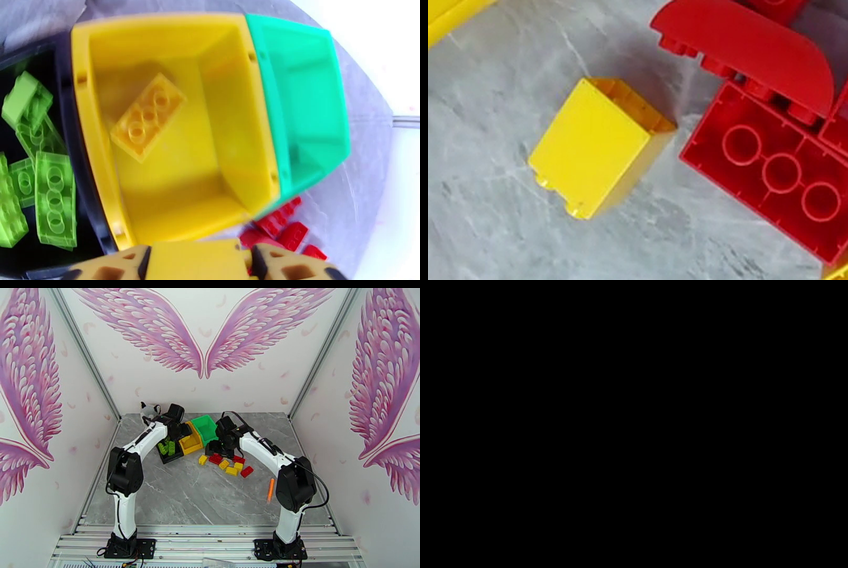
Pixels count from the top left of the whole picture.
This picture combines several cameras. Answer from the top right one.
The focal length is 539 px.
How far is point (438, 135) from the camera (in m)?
0.25
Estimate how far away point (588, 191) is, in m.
0.18
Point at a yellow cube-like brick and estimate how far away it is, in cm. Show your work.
Location: (601, 146)
Opposite edges: (558, 193), (639, 94)
Apparent span = sqrt((639 - 558)^2 + (193 - 94)^2) = 128 px
Real span: about 4.6 cm
Distance from the camera = focal length * real span / apparent span = 539 * 4.6 / 128 = 19.4 cm
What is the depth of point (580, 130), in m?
0.18
